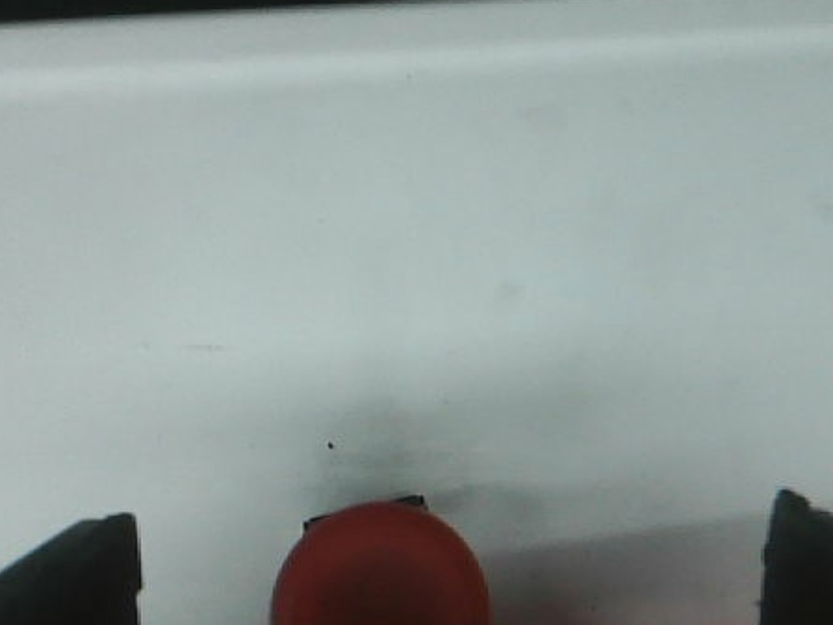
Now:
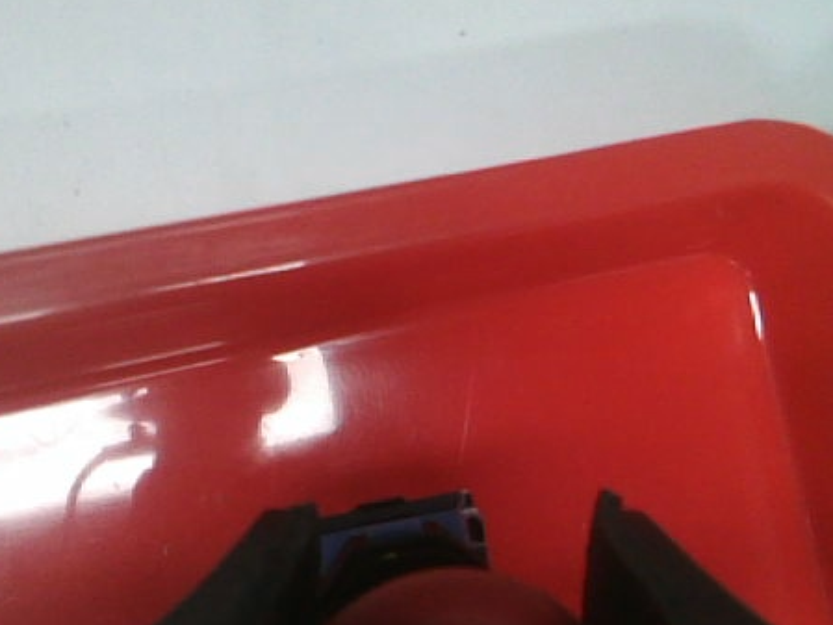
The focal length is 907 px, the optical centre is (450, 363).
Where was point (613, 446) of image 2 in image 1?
out of view
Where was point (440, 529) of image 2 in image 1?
moved
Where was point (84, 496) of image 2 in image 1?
out of view
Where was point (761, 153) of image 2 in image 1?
out of view
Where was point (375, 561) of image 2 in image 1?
out of view
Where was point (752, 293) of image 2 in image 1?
out of view
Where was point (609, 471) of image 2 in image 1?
out of view
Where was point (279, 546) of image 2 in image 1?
on the gripper
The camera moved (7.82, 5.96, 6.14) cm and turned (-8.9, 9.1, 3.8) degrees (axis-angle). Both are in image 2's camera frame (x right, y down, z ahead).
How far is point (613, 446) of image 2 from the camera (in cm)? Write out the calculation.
Same point in image 1: out of view, so can't triangulate
Depth by eye ≈ 20.8 cm
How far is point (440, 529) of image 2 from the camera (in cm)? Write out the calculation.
Same point in image 1: it moved, so can't triangulate
Depth by eye ≈ 12.6 cm
